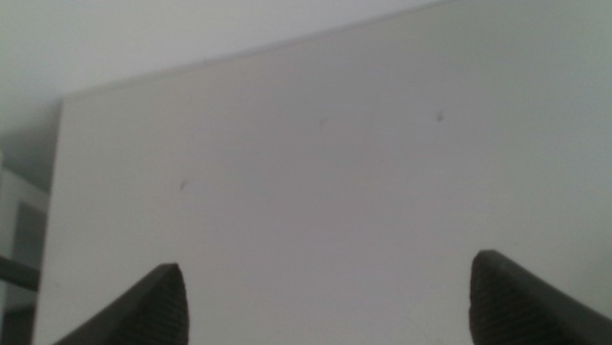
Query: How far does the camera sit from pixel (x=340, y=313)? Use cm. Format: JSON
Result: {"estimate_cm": 38.1}
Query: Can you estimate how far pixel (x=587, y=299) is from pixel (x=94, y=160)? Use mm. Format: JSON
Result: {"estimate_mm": 478}
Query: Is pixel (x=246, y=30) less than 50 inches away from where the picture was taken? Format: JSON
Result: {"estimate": true}
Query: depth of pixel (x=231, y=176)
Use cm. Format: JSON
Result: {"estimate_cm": 46.5}
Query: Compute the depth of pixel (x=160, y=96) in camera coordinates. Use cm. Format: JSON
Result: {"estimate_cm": 53.6}
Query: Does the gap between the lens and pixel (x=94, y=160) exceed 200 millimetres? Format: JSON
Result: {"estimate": true}
